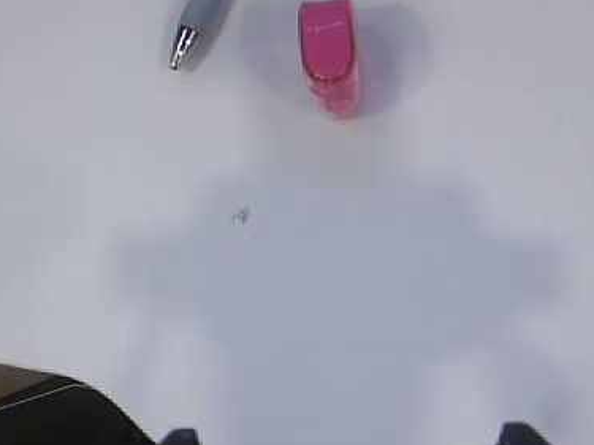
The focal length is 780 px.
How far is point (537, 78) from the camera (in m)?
0.29
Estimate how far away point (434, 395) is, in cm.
28.9
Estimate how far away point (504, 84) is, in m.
0.29
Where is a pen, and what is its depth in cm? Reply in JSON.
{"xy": [198, 2], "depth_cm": 29.7}
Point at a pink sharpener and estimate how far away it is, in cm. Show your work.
Position in the image: (330, 46)
Endpoints: (324, 0), (335, 115)
Apparent span = √((335 − 324)² + (115 − 0)²) = 116 px
Actual span ≈ 4.0 cm
Depth = focal length × actual span ÷ apparent span = 780 × 4.0 ÷ 116 = 26.9 cm
